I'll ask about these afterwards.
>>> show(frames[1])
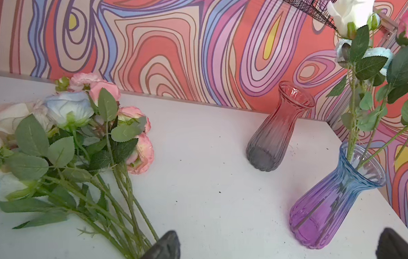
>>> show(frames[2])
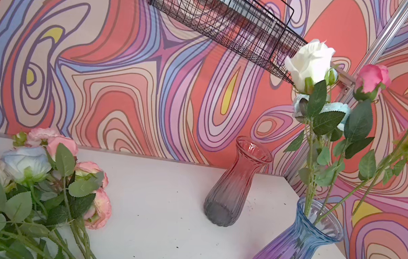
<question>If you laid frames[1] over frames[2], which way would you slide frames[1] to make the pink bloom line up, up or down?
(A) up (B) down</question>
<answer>(B)</answer>
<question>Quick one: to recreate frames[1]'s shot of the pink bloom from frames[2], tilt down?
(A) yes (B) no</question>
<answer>(A)</answer>
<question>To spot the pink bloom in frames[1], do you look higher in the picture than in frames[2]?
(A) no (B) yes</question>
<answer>(B)</answer>
